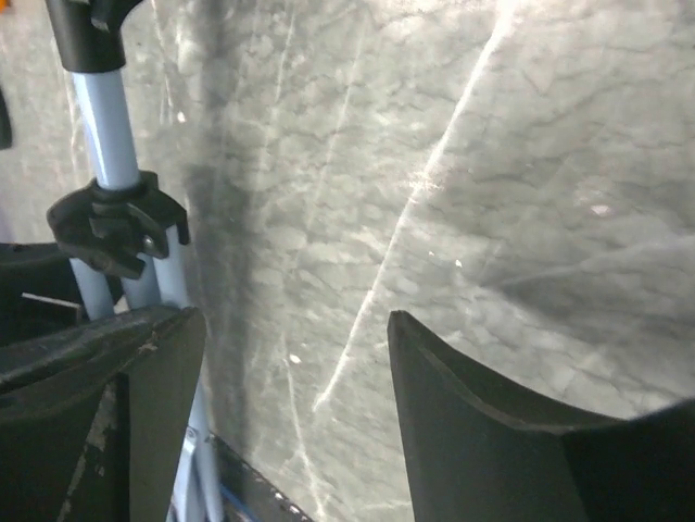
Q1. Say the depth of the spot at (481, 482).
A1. Estimated at 6.8 centimeters.

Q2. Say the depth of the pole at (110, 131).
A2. Estimated at 19.0 centimeters.

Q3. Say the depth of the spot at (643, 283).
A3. Estimated at 13.0 centimeters.

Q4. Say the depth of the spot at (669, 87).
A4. Estimated at 11.2 centimeters.

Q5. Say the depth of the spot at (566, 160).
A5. Estimated at 13.1 centimeters.

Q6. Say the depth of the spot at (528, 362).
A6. Estimated at 16.2 centimeters.

